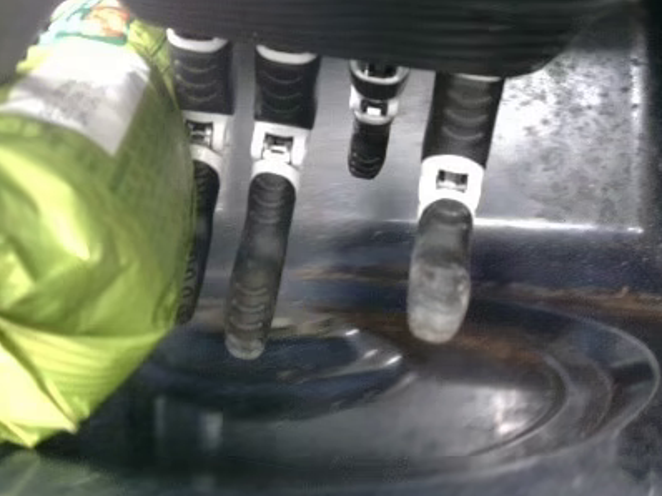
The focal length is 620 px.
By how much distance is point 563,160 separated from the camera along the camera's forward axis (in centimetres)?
28.3

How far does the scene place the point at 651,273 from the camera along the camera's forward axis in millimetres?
251

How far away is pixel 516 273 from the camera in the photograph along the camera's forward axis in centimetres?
26.9

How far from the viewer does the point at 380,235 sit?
30.5cm

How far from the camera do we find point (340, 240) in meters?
0.31

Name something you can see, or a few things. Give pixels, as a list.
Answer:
- round plate (503,398)

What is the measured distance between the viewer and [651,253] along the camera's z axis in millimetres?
260

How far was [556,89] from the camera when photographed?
284 mm

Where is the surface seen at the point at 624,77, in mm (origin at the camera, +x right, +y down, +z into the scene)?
(141, -81, 271)

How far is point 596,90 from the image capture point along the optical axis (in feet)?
0.91

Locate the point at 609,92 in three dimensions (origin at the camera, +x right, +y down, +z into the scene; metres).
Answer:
(0.134, -0.074, 0.274)

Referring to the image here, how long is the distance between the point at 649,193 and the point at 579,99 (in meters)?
0.06
